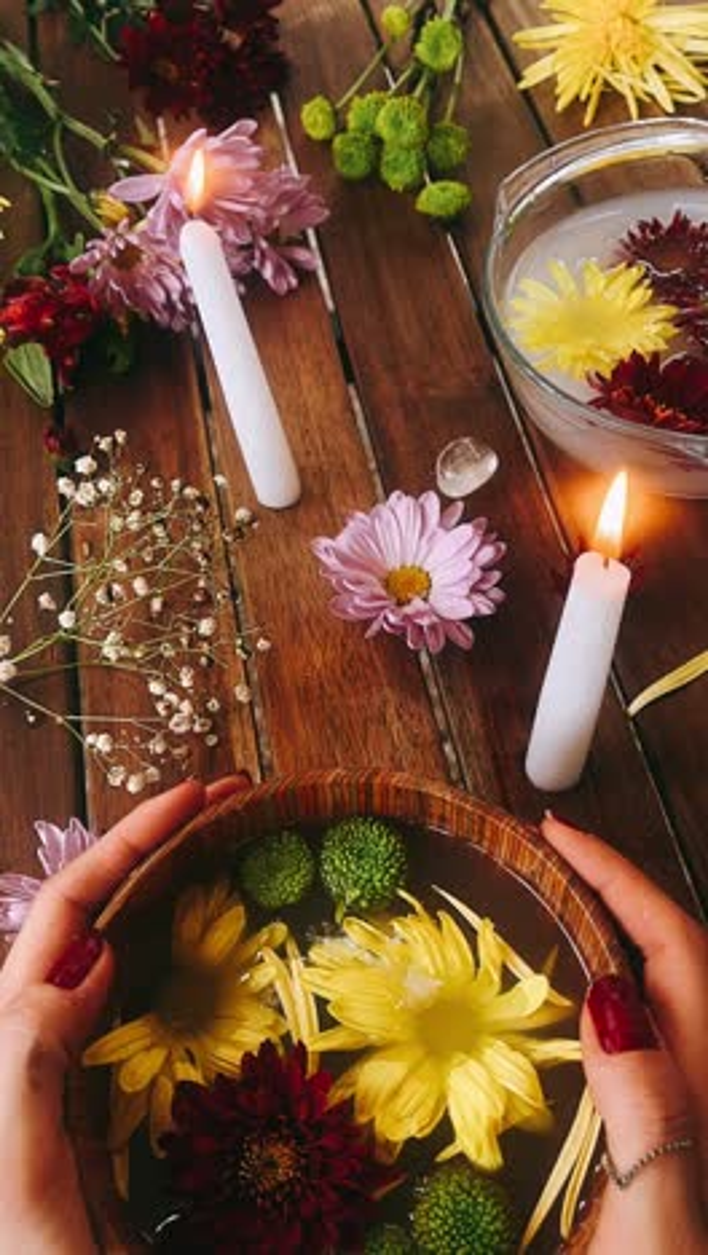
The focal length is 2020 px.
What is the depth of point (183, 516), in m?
0.807
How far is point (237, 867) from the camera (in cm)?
64.7
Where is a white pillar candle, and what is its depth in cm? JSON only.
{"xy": [577, 666], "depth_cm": 67.1}
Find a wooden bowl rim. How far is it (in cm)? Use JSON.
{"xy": [408, 789], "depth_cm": 62.9}
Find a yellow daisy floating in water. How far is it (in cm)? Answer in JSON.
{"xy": [191, 1014], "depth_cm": 63.4}
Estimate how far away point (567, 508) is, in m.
0.803
